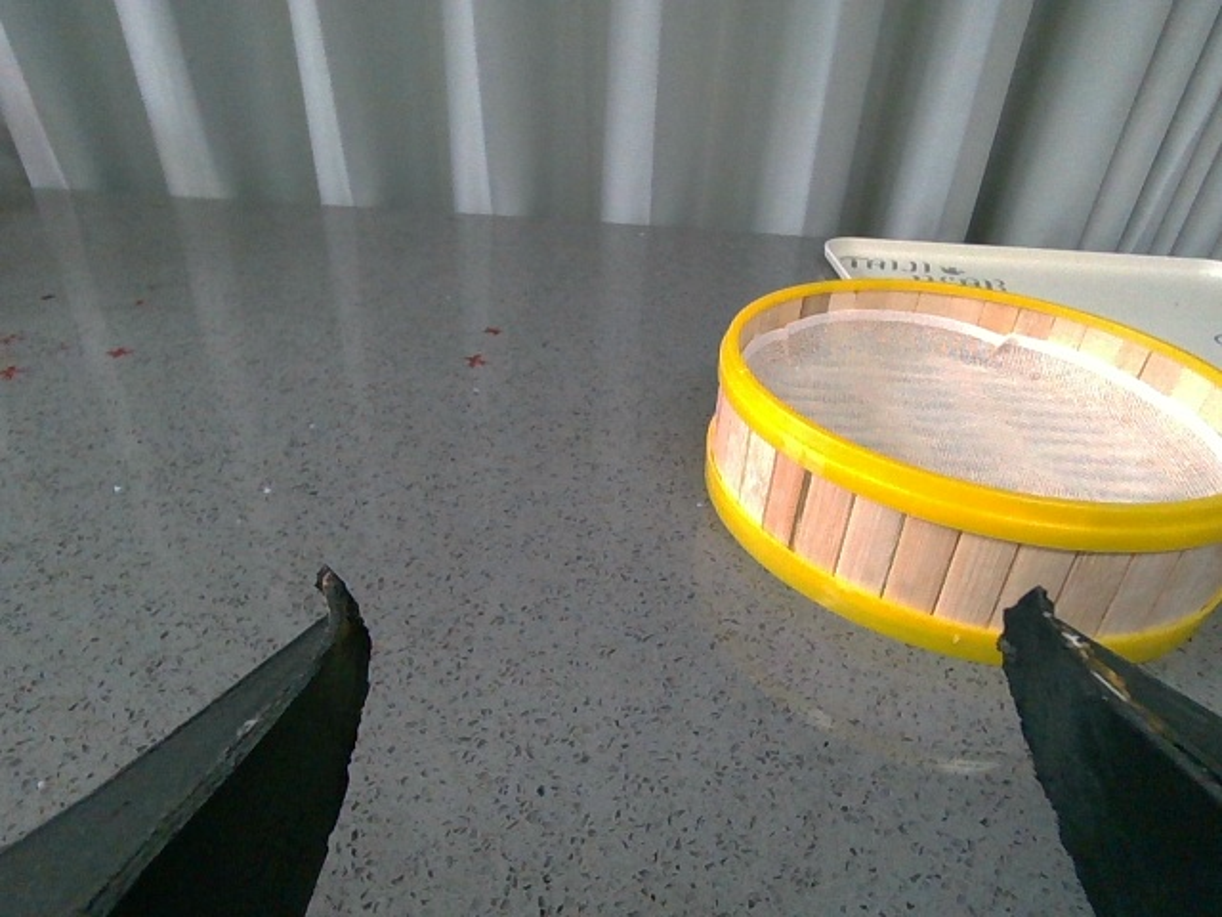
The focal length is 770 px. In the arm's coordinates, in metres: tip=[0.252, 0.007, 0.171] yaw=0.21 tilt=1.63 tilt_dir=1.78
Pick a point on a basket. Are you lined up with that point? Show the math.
Basket: at (919, 553)
Where the gripper would land if lowered vertically: below the image
Error right in the image ≈ 0.097 m
Error up in the image ≈ 0.132 m
Image right, in the arm's axes = (cos(yaw), sin(yaw)) = (cos(0.21), sin(0.21)) = (0.978, 0.208)
Image up, in the arm's axes = (-sin(yaw), cos(yaw)) = (-0.208, 0.978)
Move = error right × image right + error up × image up = 0.097 × (0.978, 0.208) + 0.132 × (-0.208, 0.978) = (0.067, 0.149) m
Target = tip + move = (0.252, 0.007) + (0.067, 0.149) = (0.319, 0.156) m
Length of the move = √(0.067² + 0.149²) = 0.163 m
Lined up (within 0.02 m)? 0.163 ≥ 0.02, so no
